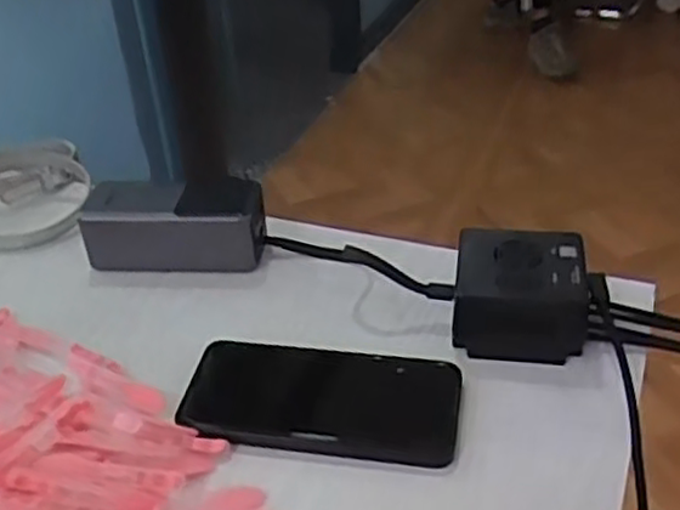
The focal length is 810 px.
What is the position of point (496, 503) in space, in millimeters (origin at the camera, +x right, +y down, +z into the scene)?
(80, 128, 422)

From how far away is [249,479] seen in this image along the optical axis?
17.21 inches

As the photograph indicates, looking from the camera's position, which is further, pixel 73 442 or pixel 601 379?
pixel 601 379

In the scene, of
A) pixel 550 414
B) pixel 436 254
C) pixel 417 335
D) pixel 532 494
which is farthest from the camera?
pixel 436 254

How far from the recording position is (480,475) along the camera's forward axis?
1.424 feet

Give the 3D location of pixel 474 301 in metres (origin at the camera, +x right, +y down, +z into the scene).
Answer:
(0.079, 0.027, 0.482)

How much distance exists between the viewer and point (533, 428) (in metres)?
0.461

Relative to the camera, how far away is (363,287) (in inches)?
22.32

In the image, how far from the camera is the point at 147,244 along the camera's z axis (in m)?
0.587

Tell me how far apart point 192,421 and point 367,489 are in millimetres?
107

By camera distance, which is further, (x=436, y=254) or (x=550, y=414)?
(x=436, y=254)

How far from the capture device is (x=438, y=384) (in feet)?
1.606

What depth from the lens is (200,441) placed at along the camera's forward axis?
0.452 m

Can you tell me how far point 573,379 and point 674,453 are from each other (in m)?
1.115

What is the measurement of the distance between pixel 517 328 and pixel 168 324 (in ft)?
0.771

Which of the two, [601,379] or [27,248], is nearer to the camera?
[601,379]

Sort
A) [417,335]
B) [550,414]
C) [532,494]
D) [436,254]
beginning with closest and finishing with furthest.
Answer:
[532,494] < [550,414] < [417,335] < [436,254]

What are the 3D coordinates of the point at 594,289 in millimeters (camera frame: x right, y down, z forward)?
(160, 22, 521)

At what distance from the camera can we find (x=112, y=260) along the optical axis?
1.955 feet

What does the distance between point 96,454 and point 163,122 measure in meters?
1.250

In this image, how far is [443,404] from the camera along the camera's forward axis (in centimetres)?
47.8

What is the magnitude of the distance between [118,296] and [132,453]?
0.177 meters

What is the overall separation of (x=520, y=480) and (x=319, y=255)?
9.48 inches
